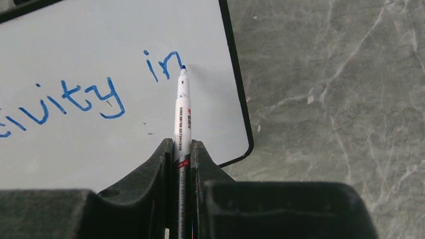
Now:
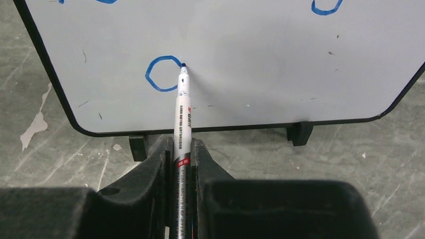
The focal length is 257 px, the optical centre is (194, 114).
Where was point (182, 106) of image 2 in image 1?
moved
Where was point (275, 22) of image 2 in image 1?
[85, 133]
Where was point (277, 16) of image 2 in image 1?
[84, 130]
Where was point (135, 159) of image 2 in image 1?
out of view
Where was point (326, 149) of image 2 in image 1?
hidden
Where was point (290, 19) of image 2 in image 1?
[95, 128]
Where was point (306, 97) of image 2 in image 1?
hidden
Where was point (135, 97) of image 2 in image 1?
hidden
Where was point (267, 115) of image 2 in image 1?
hidden
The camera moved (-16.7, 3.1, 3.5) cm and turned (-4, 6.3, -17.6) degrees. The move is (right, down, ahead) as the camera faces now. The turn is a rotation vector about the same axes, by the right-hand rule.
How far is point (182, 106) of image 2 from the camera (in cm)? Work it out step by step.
Match in image 1: it moved, so can't triangulate
Estimated depth ≈ 15.6 cm
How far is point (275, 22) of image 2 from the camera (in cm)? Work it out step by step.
Match in image 1: (85, 133)
Lens distortion: small
With the camera's turn undone = (85, 133) rotated by (4, -6.3, 17.6) degrees = (52, 76)
Disparity in x = 52 − 275 = -223 px
Pixels from centre = 52 − 194 = -142 px
Depth = (focal length × move right − pixels from centre × move ahead) / disparity = (257 × (-16.7) − (-142) × 3.5) / (-223) = (-4291.9 − (-497)) / (-223) = -3794.9 / (-223) = 17.0 cm
